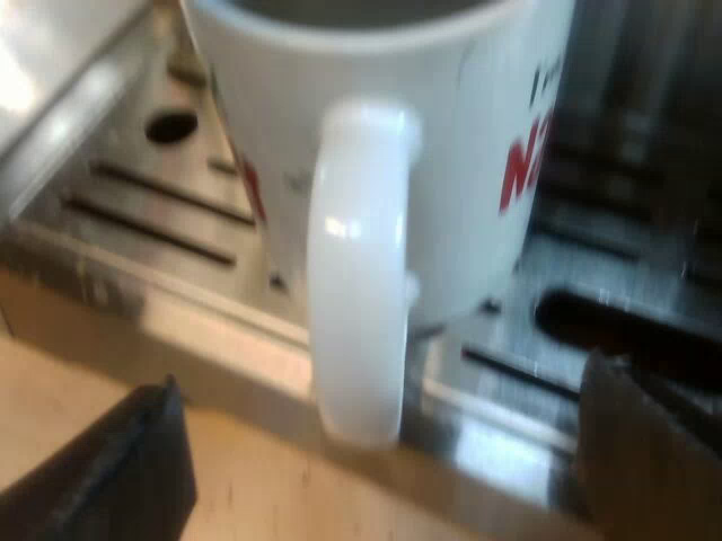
How far does the camera sit from pixel x=114, y=506?
About 8.3 centimetres from the camera.

How far off is pixel x=149, y=415 from whoever took this picture?
Roughly 9.5 centimetres from the viewpoint.

How far away does pixel x=500, y=422 sit from the point where this was shot?
18.3 centimetres or so.

At what distance from the camera does pixel x=544, y=174 appear?
Close to 22.8 centimetres.

Depth estimate for pixel x=220, y=283, please.
21.4 centimetres, roughly.

From the camera, how far is pixel x=38, y=309?
Maybe 22.8 centimetres.

Pixel x=278, y=427 is how far from the camera?
About 20.2 centimetres from the camera.

